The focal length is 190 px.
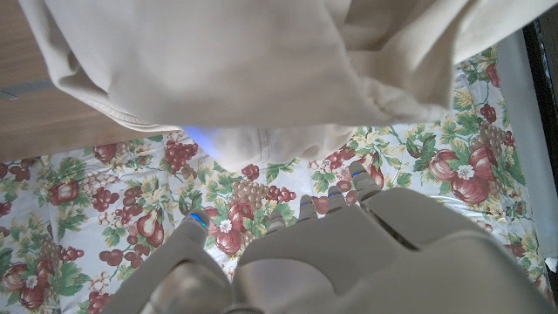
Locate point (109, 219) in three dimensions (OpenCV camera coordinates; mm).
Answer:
(-434, 137, 510)

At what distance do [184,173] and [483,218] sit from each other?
699 millimetres

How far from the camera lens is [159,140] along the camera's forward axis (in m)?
0.52

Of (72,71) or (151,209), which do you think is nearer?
(72,71)

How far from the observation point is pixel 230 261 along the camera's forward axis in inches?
18.90

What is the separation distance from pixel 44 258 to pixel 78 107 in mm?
512

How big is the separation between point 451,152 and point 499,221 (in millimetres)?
162

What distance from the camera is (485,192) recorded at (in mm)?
430

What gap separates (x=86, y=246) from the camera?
500 mm

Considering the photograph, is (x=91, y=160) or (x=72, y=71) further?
(x=91, y=160)

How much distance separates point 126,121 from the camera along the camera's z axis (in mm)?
191

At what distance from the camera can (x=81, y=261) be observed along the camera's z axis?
496 millimetres

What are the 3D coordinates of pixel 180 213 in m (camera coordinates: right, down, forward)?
(-0.228, 0.113, 0.469)

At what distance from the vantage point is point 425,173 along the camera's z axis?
462 millimetres

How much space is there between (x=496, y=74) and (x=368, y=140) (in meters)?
0.30

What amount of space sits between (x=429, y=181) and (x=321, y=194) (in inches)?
10.07

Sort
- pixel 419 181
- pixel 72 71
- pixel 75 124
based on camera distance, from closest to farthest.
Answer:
pixel 72 71 < pixel 75 124 < pixel 419 181

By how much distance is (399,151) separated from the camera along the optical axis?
47.2 cm

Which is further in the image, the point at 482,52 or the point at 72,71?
the point at 482,52

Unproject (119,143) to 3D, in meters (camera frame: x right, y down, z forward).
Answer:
(-0.414, -0.046, 0.515)

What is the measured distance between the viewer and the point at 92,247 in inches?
19.79

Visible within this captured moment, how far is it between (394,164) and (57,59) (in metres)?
0.56

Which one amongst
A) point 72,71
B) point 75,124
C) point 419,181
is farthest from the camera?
point 419,181
